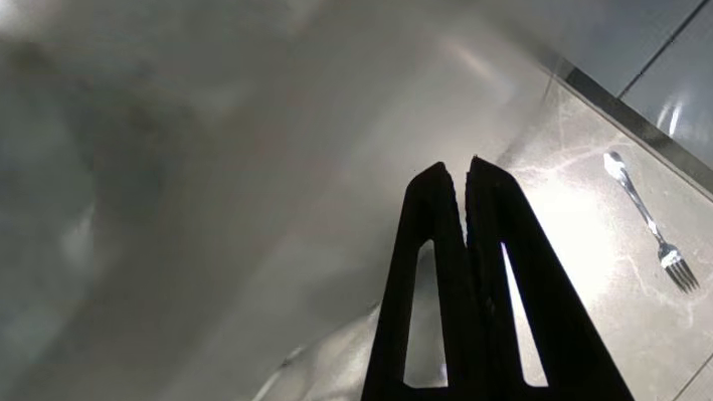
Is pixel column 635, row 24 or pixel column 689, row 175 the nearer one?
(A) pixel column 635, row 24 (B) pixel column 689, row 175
A
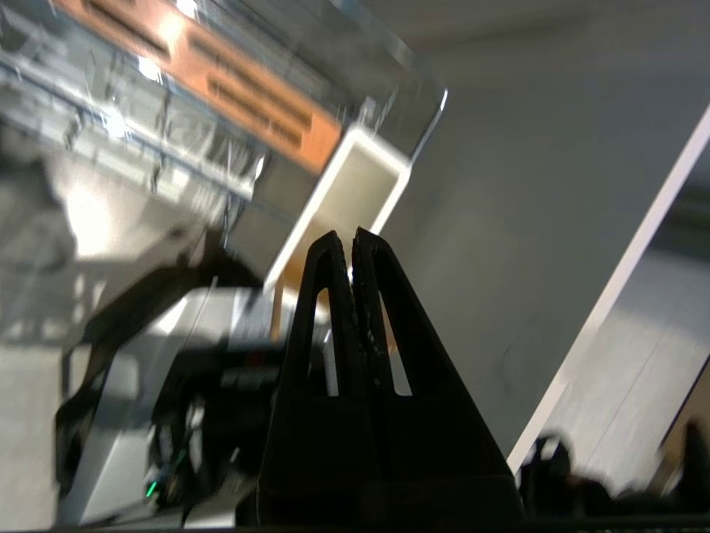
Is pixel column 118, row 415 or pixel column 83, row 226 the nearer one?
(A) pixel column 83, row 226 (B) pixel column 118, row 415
B
